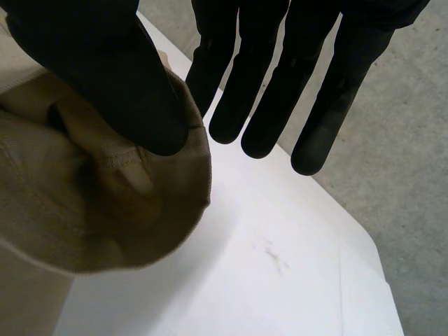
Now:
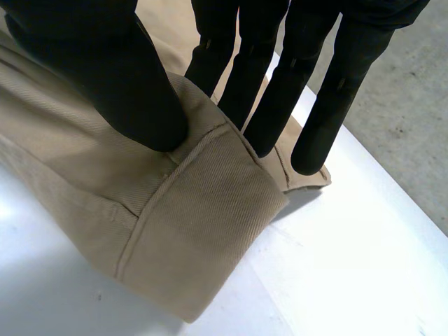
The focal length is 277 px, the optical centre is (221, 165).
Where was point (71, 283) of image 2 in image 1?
out of view
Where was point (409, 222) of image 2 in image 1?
[273, 164]
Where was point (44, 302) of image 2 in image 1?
out of view
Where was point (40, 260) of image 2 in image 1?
out of view
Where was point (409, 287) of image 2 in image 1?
[263, 216]
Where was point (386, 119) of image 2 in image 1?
hidden
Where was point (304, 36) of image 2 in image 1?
on the gripper
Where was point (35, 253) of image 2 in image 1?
out of view
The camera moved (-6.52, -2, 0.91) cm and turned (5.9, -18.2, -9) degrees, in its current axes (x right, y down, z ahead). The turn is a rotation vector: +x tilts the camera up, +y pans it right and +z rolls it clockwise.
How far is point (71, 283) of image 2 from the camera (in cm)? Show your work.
Match in image 1: out of view, so can't triangulate
Estimated depth ≈ 12.7 cm
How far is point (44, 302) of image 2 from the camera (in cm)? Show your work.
Match in image 1: out of view, so can't triangulate
Estimated depth ≈ 11.7 cm
